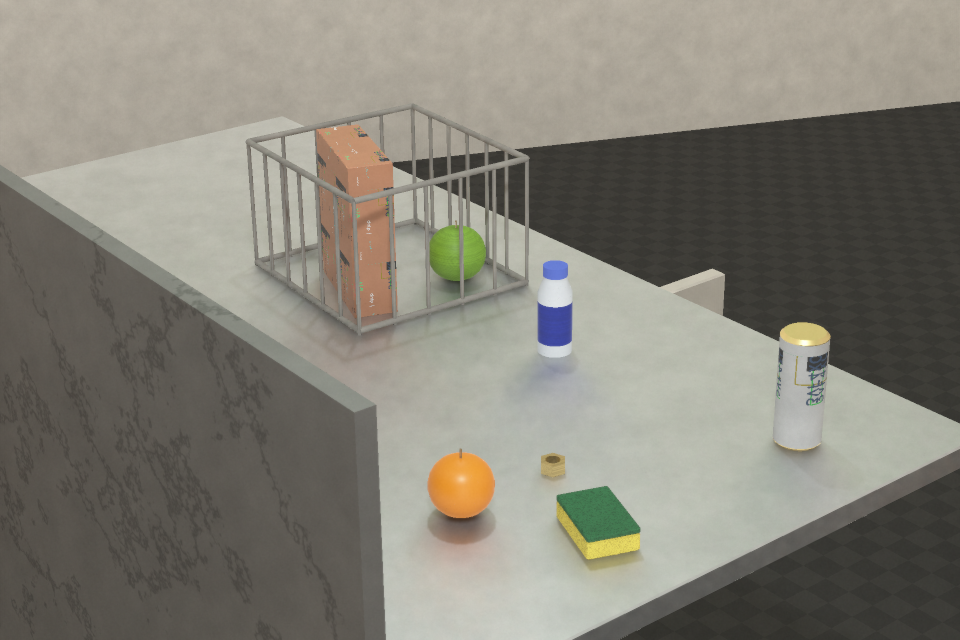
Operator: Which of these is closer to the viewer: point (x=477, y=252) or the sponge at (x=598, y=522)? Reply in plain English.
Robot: Looking at point (x=477, y=252) and the sponge at (x=598, y=522), the camera sits closer to the sponge at (x=598, y=522).
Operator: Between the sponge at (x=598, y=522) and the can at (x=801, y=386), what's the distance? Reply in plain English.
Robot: Going straight from the sponge at (x=598, y=522) to the can at (x=801, y=386) covers 1.0ft.
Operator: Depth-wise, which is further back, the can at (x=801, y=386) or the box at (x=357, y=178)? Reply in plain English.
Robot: In this photo, of the can at (x=801, y=386) and the box at (x=357, y=178), the more distant one is the box.
